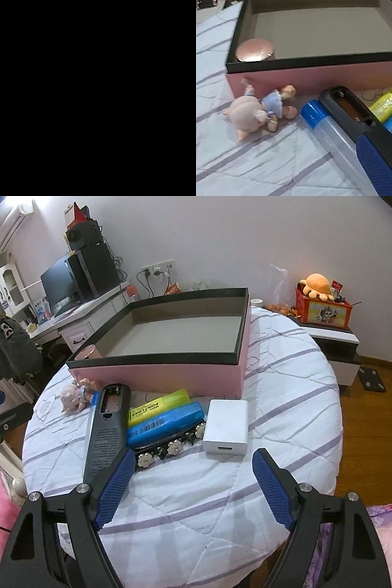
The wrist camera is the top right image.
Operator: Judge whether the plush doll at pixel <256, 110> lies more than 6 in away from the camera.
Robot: yes
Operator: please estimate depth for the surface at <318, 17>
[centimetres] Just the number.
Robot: 35.7
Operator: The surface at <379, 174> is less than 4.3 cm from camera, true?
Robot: no
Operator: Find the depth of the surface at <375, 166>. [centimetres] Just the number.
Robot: 9.2
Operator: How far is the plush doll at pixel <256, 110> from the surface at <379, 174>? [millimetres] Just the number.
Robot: 144
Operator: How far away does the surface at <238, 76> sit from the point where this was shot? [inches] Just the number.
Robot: 8.8
